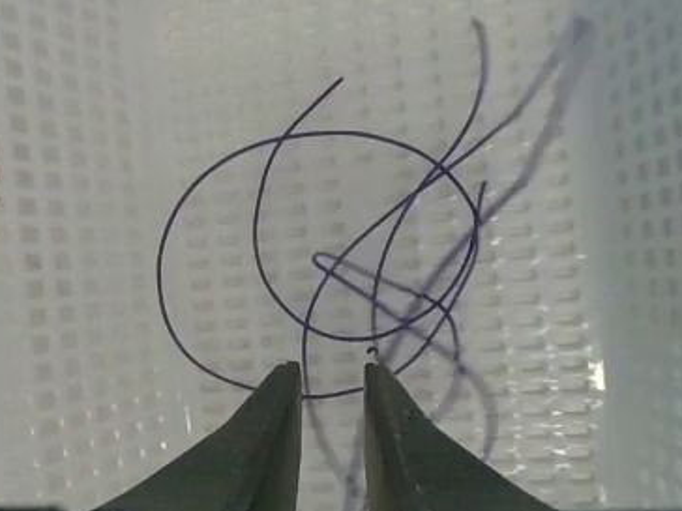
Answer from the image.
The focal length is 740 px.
What's the depth to the white basket at column 135, row 2? In centimeters, please. Tell me briefly. Its depth is about 33 cm.
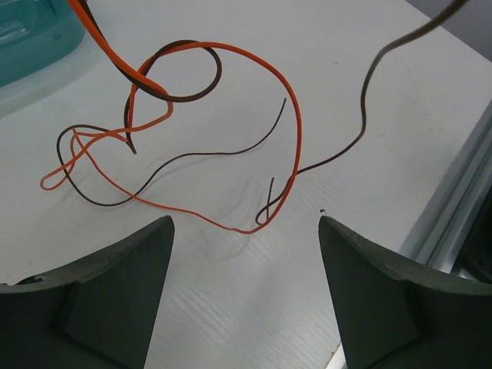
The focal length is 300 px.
What's the depth to the teal bin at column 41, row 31? In centimeters, please. Tell me briefly. Its depth is about 22 cm.
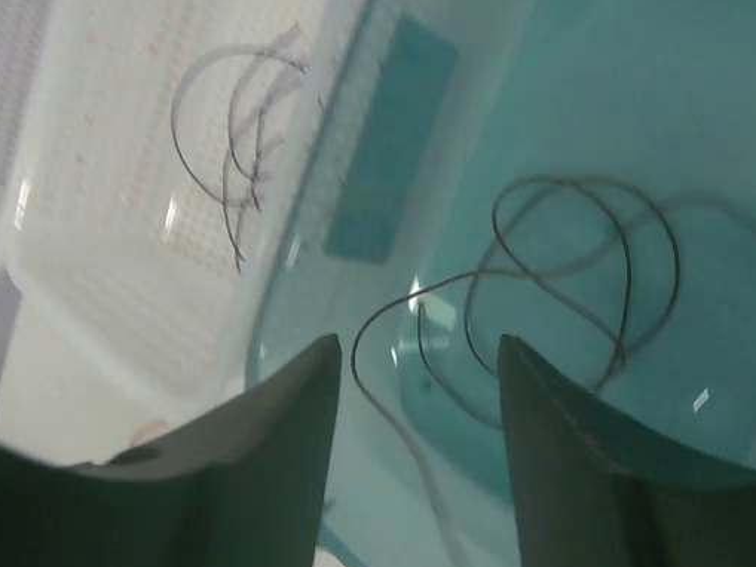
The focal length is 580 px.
What's the depth to the white basket at column 119, row 247? In centimeters, please. Tell me briefly. Its depth is about 45 cm.
